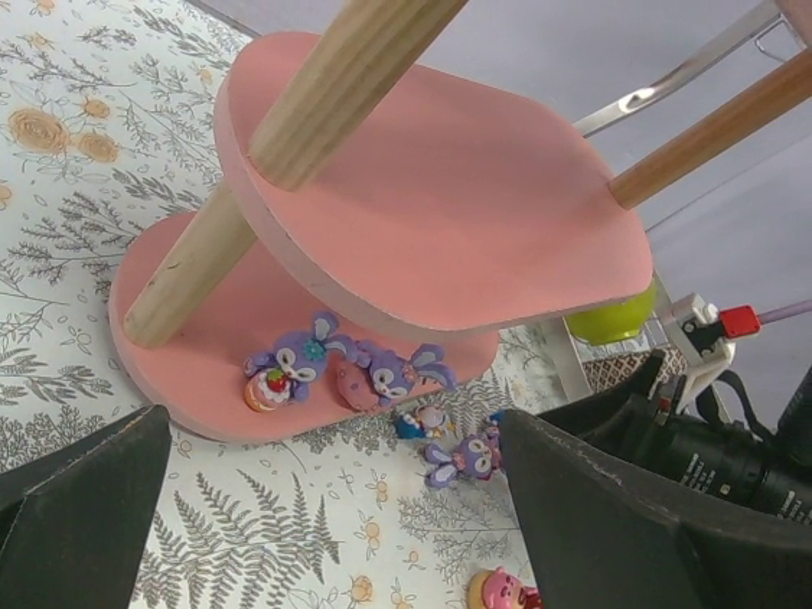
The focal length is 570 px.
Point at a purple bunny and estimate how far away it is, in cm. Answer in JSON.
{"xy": [300, 352], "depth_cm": 35.3}
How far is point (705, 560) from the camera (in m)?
0.07
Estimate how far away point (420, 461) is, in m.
0.49
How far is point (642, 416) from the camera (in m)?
0.37
